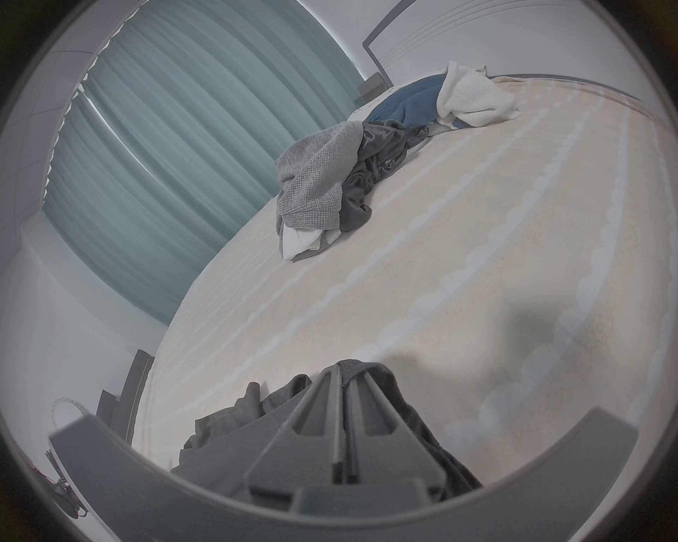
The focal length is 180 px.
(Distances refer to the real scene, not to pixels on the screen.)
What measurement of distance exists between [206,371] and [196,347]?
140 mm

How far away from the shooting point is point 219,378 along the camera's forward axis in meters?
0.220

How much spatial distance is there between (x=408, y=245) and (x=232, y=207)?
154.9 centimetres

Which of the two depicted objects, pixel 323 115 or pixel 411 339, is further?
pixel 323 115

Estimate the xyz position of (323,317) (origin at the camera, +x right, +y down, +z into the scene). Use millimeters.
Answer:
(-15, 45, 175)

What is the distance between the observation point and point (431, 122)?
27.2cm

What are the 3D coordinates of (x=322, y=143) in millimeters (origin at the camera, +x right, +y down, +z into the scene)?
(-24, -197, 246)

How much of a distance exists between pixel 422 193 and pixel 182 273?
2.109 metres

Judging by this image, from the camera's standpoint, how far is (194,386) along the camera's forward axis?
0.250 m

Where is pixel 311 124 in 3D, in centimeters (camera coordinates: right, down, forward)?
(-19.4, -106.8, 110.7)

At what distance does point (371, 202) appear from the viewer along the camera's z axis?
26.3cm

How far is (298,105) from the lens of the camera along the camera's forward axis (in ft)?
3.285

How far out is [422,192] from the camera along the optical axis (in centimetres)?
20.2

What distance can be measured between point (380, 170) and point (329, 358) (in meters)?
0.287

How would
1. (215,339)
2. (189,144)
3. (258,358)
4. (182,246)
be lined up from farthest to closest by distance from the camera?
(182,246)
(189,144)
(215,339)
(258,358)

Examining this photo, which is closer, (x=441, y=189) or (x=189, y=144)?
(x=441, y=189)

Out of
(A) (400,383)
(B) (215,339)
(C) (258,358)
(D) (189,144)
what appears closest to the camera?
(A) (400,383)

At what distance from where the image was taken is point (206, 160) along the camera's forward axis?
3.425ft

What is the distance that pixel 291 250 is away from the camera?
0.260 meters

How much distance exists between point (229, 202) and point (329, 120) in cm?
99.8

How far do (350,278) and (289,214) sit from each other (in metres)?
0.113

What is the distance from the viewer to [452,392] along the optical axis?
0.080 m

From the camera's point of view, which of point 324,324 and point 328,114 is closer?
point 324,324
